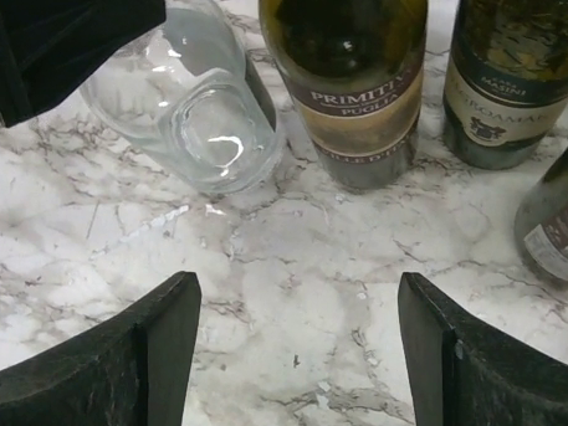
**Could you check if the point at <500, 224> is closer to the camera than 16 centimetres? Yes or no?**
No.

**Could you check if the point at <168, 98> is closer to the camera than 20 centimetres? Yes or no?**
No.

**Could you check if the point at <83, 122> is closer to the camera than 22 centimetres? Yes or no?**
No.

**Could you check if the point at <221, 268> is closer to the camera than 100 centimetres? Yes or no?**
Yes.

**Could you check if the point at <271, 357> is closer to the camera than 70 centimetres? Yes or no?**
Yes.

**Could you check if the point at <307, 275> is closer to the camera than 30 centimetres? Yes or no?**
No.

